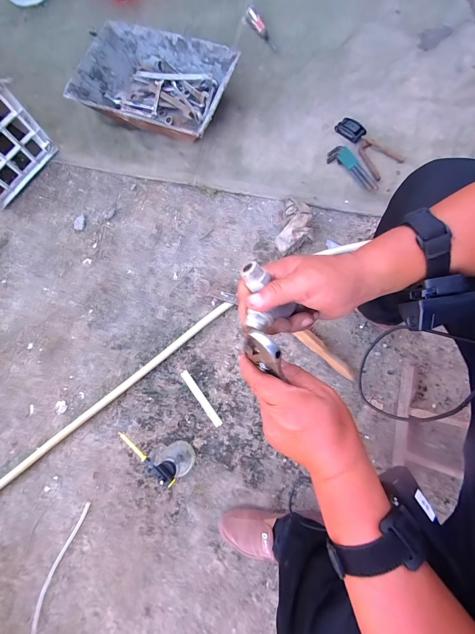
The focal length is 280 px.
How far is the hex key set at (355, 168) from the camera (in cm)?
84.1
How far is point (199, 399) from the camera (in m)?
0.759
